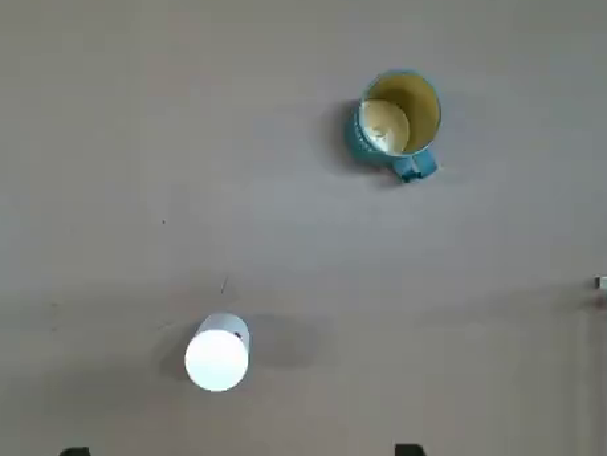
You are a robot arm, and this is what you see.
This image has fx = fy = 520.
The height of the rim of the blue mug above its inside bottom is 8.3 centimetres.
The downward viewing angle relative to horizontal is 85 deg.
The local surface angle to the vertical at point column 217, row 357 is 89 deg.
